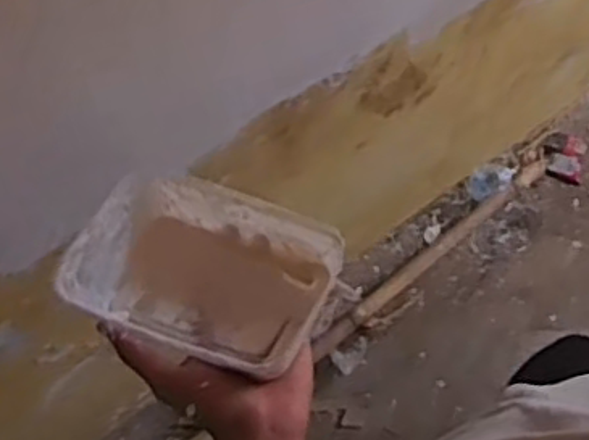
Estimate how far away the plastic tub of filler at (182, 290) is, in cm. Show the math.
Edges: (84, 227), (323, 315)
Actual size ≈ 17.4 cm
Apparent size = sqrt((323 - 84)^2 + (315 - 227)^2) = 255 px
Focal length ≈ 910 px
Distance from the camera = focal length * actual size / apparent size = 910 * 17.4 / 255 = 62.1 cm
